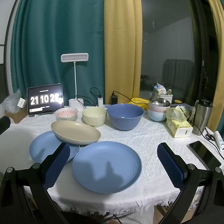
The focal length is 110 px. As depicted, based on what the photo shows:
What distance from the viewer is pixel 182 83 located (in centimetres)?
110.0

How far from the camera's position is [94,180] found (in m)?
0.235

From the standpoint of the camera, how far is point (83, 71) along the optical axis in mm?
603

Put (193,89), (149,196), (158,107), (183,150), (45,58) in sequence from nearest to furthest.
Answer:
(149,196) < (183,150) < (158,107) < (45,58) < (193,89)

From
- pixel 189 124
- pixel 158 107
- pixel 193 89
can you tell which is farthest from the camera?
pixel 193 89

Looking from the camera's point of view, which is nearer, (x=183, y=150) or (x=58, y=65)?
(x=183, y=150)

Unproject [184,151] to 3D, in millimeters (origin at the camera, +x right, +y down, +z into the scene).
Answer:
(264, 144, 318)

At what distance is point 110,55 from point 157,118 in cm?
42.4

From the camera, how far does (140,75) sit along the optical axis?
62.1 cm

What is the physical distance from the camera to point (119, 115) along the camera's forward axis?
535 mm

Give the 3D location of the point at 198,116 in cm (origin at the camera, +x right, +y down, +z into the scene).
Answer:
(37.8, 2.1, 36.8)

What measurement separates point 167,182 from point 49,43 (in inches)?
34.71

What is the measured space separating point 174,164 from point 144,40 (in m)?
0.963

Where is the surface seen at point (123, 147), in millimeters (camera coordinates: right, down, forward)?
(35, 114, 340)

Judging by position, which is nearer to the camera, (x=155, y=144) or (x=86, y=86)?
(x=155, y=144)

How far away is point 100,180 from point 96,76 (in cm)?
57.2

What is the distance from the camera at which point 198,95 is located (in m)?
0.864

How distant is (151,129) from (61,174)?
39.9 cm

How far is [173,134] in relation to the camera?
0.407m

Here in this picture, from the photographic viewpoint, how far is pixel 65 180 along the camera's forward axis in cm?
22.7

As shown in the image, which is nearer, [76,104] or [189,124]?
[189,124]

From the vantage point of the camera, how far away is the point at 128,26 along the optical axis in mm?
457

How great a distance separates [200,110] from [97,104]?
0.601 m
